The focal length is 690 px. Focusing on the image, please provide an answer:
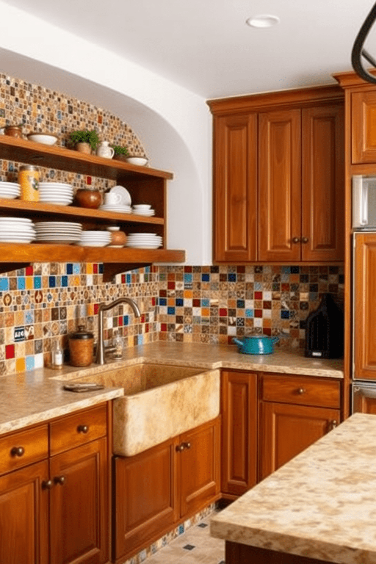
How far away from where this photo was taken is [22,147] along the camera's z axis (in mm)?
2934

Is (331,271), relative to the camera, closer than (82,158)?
No

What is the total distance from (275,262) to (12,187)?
1.72 m

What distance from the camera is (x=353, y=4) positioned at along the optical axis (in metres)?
2.70

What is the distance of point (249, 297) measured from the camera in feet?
14.4

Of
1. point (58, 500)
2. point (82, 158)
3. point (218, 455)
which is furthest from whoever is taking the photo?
point (218, 455)

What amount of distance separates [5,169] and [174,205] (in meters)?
1.30

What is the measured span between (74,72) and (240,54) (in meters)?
0.82

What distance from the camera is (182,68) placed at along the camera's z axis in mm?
3600

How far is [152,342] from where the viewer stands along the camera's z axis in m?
4.52

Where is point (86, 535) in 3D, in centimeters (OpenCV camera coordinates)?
(-42, 105, 286)

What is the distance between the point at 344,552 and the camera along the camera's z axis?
131 centimetres

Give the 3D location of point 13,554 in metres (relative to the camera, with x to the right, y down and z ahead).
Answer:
(-0.62, 0.97, 2.47)

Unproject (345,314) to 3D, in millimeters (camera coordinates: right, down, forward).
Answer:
(810, 166, 3564)

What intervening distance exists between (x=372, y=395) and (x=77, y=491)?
1.57 meters

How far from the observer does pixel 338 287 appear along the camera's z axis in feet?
13.5

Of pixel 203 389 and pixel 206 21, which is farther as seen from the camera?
pixel 203 389

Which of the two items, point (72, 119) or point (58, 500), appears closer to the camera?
point (58, 500)

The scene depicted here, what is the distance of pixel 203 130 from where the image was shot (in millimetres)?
4195

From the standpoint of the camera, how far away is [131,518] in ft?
10.3

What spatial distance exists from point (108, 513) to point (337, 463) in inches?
57.9

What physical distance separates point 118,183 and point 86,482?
190 cm

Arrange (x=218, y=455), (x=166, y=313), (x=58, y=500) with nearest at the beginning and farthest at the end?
(x=58, y=500), (x=218, y=455), (x=166, y=313)
